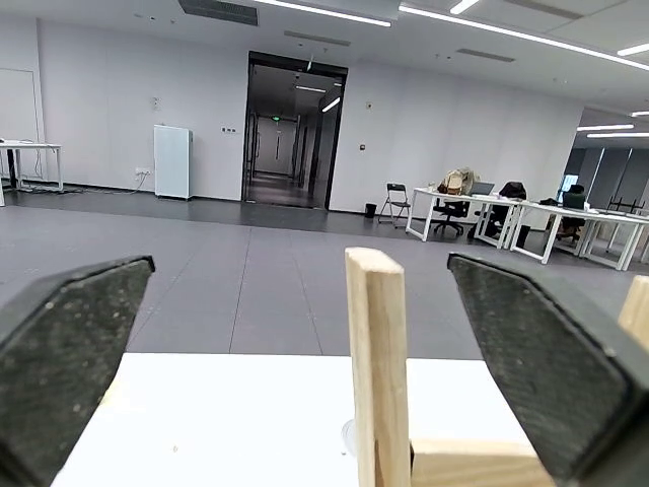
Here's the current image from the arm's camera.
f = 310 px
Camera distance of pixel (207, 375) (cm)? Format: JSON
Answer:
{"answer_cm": 38.0}
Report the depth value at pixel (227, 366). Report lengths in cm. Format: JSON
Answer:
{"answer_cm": 40.1}
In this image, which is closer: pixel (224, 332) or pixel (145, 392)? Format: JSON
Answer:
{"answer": "pixel (145, 392)"}
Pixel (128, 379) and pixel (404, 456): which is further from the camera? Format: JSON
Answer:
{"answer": "pixel (128, 379)"}
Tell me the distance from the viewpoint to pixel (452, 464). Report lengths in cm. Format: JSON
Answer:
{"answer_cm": 15.0}
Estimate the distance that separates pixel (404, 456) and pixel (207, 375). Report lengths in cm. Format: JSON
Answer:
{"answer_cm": 30.6}
